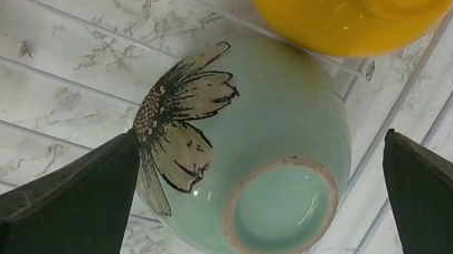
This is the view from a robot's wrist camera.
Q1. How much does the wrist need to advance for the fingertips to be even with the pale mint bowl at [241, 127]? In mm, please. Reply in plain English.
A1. In the pointing direction, the distance still to close between the jaws and the pale mint bowl at [241, 127] is 24 mm.

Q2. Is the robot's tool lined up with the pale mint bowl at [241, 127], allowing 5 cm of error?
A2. yep

